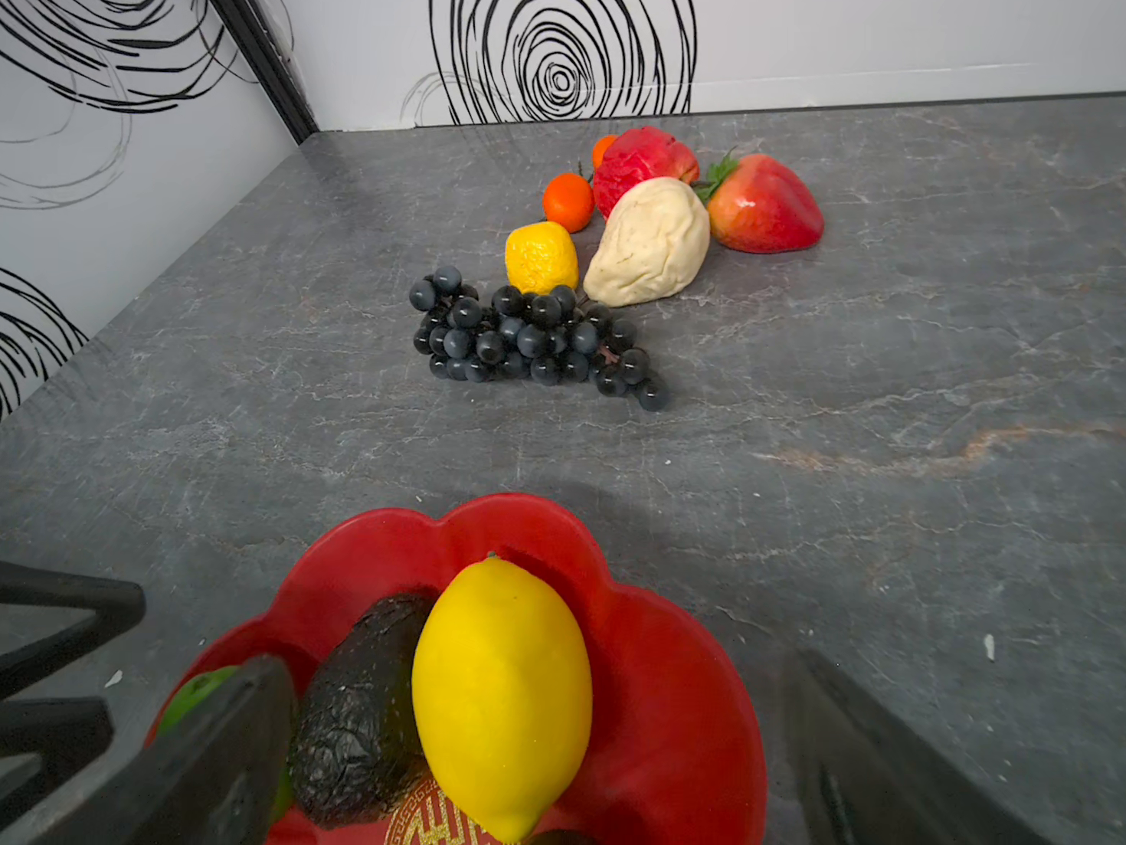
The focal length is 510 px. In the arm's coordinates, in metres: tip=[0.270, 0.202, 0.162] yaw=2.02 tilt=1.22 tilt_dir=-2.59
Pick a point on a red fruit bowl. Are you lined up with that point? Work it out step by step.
Red fruit bowl: at (668, 784)
Where the gripper would land if lowered vertically: (638, 785)
Gap right in the picture ≈ 0.012 m
Gap up in the picture ≈ -0.001 m
Picture right, in the arm's axes = (cos(yaw), sin(yaw)) = (cos(2.02), sin(2.02)) = (-0.434, 0.901)
Picture up, in the arm's axes = (-sin(yaw), cos(yaw)) = (-0.901, -0.434)
Move = gap right × picture right + gap up × picture up = 0.012 × (-0.434, 0.901) + (-0.001) × (-0.901, -0.434) = (-0.004, 0.011) m
Target = tip + move = (0.270, 0.202) + (-0.004, 0.011) = (0.266, 0.213) m
Distance to move = √((-0.004)² + 0.011²) = 0.012 m
Lined up (within 0.02 m)? 0.012 < 0.02, so yes
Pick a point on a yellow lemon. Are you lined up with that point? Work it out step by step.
Yellow lemon: at (499, 679)
Where the gripper would land if lowered vertically: (638, 785)
Gap right in the picture ≈ -0.038 m
Gap up in the picture ≈ 0.024 m
Picture right, in the arm's axes = (cos(yaw), sin(yaw)) = (cos(2.02), sin(2.02)) = (-0.434, 0.901)
Picture up, in the arm's axes = (-sin(yaw), cos(yaw)) = (-0.901, -0.434)
Move = gap right × picture right + gap up × picture up = -0.038 × (-0.434, 0.901) + 0.024 × (-0.901, -0.434) = (-0.005, -0.045) m
Target = tip + move = (0.270, 0.202) + (-0.005, -0.045) = (0.265, 0.157) m
Distance to move = √((-0.005)² + (-0.045)²) = 0.045 m
Lined up (within 0.02 m)? 0.045 ≥ 0.02, so no
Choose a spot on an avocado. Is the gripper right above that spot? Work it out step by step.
Avocado: at (357, 759)
Where the gripper would land if lowered vertically: (638, 785)
Gap right in the picture ≈ -0.097 m
Gap up in the picture ≈ 0.006 m
Picture right, in the arm's axes = (cos(yaw), sin(yaw)) = (cos(2.02), sin(2.02)) = (-0.434, 0.901)
Picture up, in the arm's axes = (-sin(yaw), cos(yaw)) = (-0.901, -0.434)
Move = gap right × picture right + gap up × picture up = -0.097 × (-0.434, 0.901) + 0.006 × (-0.901, -0.434) = (0.037, -0.090) m
Target = tip + move = (0.270, 0.202) + (0.037, -0.090) = (0.307, 0.112) m
Distance to move = √(0.037² + (-0.090)²) = 0.097 m
Lined up (within 0.02 m)? 0.097 ≥ 0.02, so no
